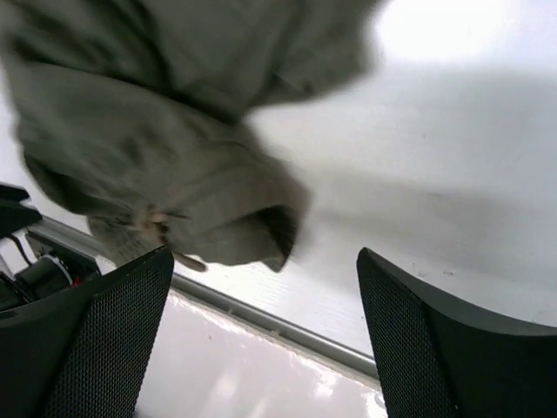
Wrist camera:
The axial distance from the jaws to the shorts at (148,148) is 7.7cm.
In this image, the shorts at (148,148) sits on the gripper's left.
